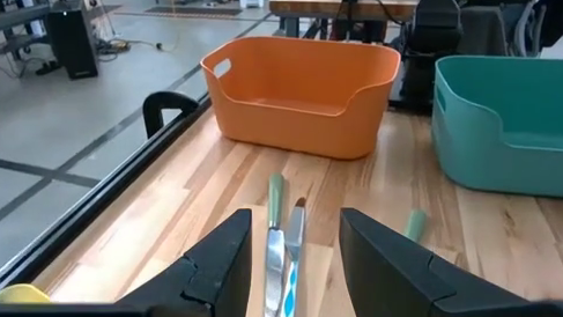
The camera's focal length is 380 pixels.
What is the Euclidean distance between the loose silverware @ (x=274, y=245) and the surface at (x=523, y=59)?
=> About 17.2 in.
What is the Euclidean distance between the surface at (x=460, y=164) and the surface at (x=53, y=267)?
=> About 18.7 in.
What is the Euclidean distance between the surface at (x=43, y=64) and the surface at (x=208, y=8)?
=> About 99.9 in.
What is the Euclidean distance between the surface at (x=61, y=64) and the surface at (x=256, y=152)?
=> About 140.8 in.
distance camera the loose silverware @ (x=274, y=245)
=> Close to 15.7 in.
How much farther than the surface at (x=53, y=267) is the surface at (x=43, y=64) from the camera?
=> Roughly 122.2 in.
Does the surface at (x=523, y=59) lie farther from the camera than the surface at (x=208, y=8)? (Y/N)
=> N
